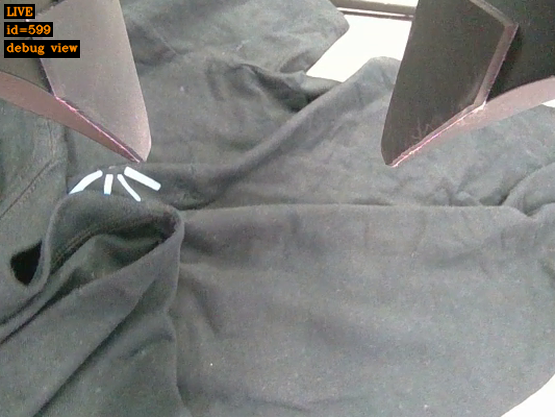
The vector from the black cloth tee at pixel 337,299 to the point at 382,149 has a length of 14.0cm.
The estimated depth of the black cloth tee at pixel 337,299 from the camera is 26.5cm.
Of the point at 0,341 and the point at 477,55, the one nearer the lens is the point at 477,55.
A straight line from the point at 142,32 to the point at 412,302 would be 25.8cm long.
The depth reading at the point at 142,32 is 26.1cm.
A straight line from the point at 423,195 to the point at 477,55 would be 25.8cm long.
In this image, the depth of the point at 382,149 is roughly 15.0cm.
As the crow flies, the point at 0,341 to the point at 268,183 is 16.9cm.
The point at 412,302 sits 29.2cm from the camera.
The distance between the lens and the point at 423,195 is 33.3cm.
